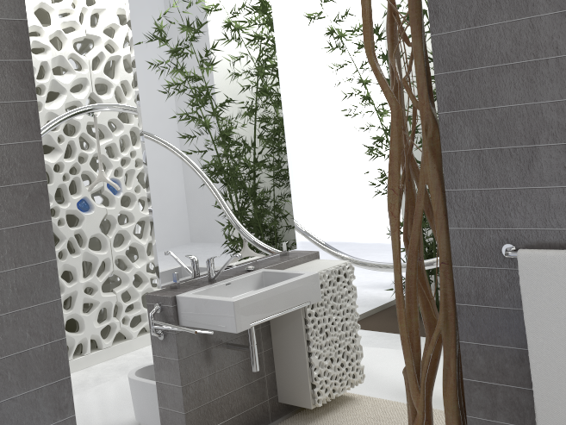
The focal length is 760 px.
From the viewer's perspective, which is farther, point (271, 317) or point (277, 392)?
point (277, 392)

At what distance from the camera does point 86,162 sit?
6.15 m

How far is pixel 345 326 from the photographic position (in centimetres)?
436

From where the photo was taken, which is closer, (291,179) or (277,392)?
(277,392)

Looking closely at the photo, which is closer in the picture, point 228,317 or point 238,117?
point 228,317

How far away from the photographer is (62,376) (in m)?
2.54

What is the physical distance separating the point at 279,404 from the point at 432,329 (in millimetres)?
1481

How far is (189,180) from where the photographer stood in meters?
3.97

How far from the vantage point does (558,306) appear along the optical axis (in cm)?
243

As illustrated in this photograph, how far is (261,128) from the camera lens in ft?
14.5

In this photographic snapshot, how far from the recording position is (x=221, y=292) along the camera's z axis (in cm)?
390

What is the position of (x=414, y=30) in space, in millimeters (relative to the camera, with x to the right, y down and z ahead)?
(481, -666, 2813)

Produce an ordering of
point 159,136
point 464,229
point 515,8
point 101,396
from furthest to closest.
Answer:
point 101,396 > point 159,136 > point 464,229 > point 515,8

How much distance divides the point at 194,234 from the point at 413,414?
59.2 inches

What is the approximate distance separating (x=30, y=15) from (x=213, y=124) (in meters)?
2.50

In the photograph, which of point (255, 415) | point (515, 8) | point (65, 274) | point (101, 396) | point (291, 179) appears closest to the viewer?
point (515, 8)

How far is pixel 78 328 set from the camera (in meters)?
6.23

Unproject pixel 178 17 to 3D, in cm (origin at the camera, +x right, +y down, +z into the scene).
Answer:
(-54, -102, 392)

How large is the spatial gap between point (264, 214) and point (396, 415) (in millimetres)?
1303

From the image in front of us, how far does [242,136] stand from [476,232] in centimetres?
193

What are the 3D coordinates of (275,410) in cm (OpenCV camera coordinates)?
(-5, 109, 429)

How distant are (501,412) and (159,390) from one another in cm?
181

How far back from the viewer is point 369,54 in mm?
2853
